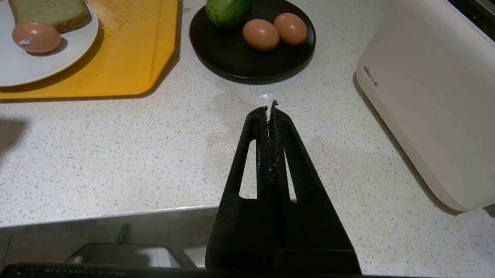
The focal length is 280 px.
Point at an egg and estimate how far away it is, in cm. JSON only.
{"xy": [261, 35], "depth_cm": 41.1}
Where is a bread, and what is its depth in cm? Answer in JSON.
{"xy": [46, 0], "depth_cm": 43.1}
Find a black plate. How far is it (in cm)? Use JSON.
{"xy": [244, 64], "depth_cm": 42.1}
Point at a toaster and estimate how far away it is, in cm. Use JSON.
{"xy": [434, 73], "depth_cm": 28.2}
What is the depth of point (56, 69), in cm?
38.3
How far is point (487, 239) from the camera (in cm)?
32.0
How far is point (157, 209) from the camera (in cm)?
31.5
